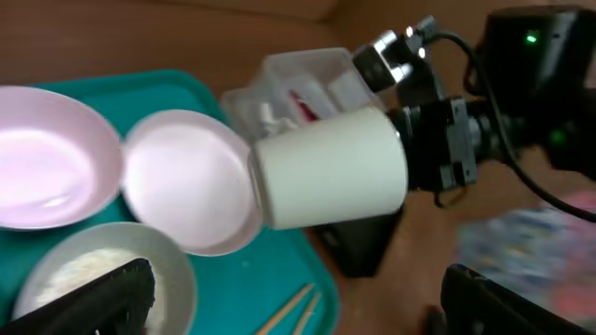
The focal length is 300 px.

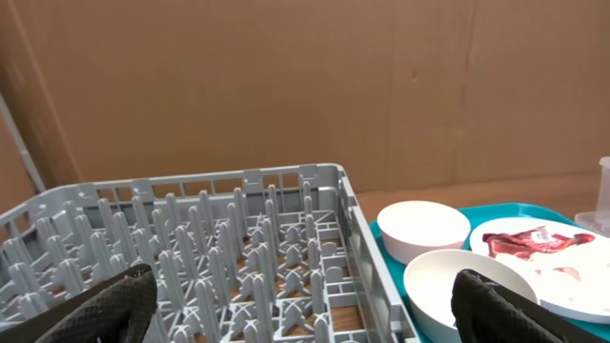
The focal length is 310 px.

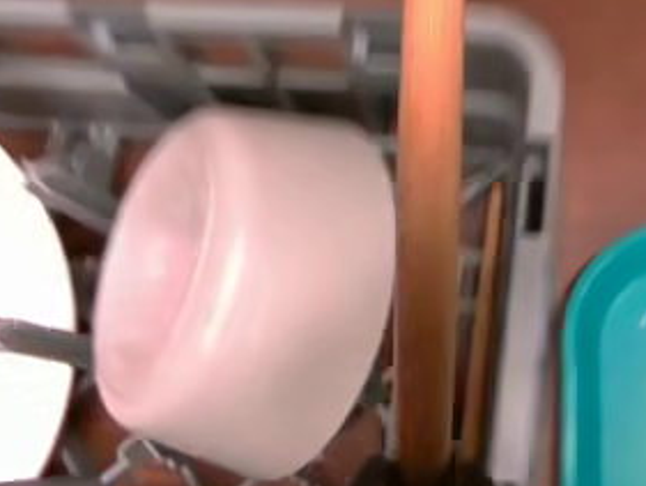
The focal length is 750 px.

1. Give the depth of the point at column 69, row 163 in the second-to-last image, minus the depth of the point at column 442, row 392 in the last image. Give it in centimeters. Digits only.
54.0
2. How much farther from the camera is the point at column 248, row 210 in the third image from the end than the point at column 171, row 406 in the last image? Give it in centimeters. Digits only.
20.5
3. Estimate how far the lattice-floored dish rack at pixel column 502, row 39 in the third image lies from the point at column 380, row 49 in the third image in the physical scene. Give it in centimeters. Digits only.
4.3
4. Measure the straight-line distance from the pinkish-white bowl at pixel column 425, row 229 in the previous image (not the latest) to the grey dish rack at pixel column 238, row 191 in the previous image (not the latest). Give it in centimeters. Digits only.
27.9
